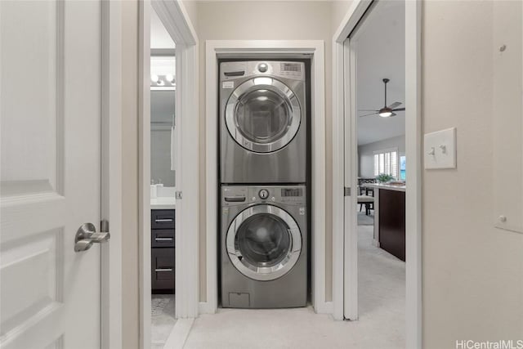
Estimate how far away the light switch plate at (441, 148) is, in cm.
81.1
